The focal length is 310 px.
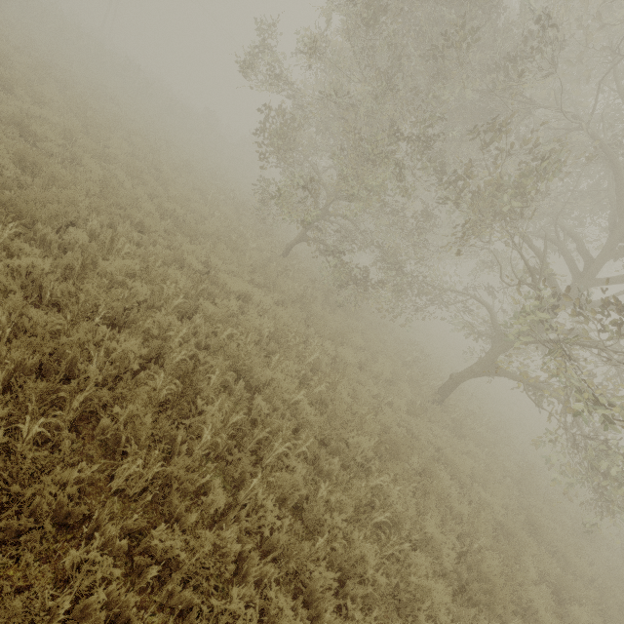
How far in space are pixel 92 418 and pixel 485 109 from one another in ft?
42.5

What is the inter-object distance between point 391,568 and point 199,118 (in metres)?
34.4

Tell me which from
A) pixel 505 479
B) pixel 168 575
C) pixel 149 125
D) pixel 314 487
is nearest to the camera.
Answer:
pixel 168 575

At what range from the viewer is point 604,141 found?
8219 millimetres

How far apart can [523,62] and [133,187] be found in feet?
36.5

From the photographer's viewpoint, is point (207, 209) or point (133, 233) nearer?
point (133, 233)

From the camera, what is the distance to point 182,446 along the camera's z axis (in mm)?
4129

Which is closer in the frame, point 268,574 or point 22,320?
point 268,574

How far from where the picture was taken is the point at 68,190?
6.49m

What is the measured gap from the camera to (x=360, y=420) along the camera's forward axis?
22.2ft

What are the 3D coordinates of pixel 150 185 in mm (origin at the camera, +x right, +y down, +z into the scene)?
(-5491, -4297, 10617)

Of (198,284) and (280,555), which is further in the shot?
(198,284)

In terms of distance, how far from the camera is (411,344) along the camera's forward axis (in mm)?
14656

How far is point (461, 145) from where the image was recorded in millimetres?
10734

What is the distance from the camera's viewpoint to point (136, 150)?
12586 millimetres

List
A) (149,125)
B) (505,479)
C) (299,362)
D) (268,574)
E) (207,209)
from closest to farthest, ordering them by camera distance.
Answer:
1. (268,574)
2. (299,362)
3. (505,479)
4. (207,209)
5. (149,125)

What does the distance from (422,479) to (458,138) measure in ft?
34.7

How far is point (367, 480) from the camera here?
18.2 feet

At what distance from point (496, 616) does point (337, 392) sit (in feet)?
14.4

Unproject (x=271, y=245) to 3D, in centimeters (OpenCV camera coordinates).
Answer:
(-169, -279, 1302)

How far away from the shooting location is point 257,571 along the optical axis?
3439 mm

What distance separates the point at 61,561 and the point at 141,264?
5065 mm

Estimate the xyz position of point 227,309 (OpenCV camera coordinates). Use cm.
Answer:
(-193, -6, 712)
